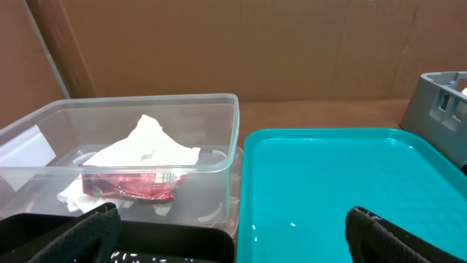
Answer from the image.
Operator question: is the teal tray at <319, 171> on the right of the gripper? Format: JSON
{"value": true}
How far is it, along the gripper's heading, from the fingertips to the teal tray in mm? No need to be exact. Format: JSON
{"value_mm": 228}
In the left-right direction, how far is the red snack wrapper from the fingers in mm? No need to be exact. Format: JSON Use signs: + is right.
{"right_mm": -97}
How far back from the lens is the white napkin at <148, 148> in mm? No need to be exact. Format: JSON
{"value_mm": 356}
Quick check: fingertips to the red snack wrapper, along the approach axis, how far in mm? No need to be exact. Format: JSON
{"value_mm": 137}
